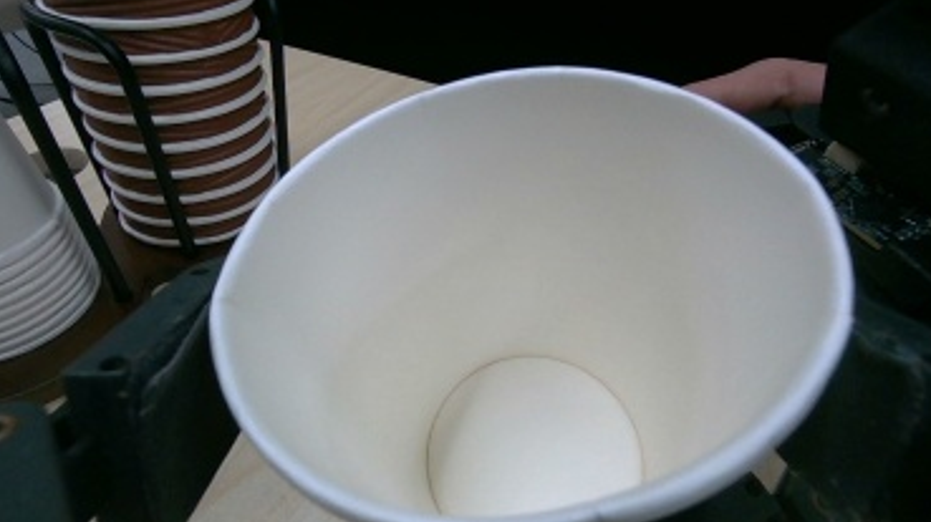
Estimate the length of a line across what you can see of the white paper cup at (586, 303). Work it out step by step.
Physical size ≈ 7.2 cm
Opposite edges: (213, 303), (851, 303)
Apparent size = 851 - 213 = 638 px
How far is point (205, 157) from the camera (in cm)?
25.5
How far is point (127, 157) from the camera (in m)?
0.250
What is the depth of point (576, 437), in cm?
10.9
